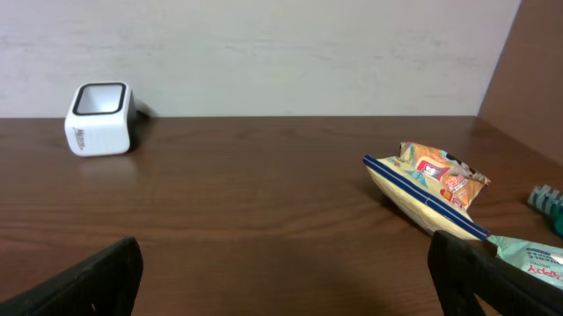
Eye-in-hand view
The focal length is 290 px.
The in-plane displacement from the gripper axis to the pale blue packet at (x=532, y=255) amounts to 241 mm to the right and 127 mm down.
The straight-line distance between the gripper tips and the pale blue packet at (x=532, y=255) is 305 mm.
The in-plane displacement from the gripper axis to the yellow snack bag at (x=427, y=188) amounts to 165 mm to the right and 93 mm down.
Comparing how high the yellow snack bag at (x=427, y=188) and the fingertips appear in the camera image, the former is higher.
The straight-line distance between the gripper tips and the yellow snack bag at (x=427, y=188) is 279 mm.
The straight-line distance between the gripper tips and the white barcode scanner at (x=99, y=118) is 450 mm.
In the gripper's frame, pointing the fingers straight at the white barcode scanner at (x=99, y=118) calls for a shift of 279 mm to the left and 57 mm down.
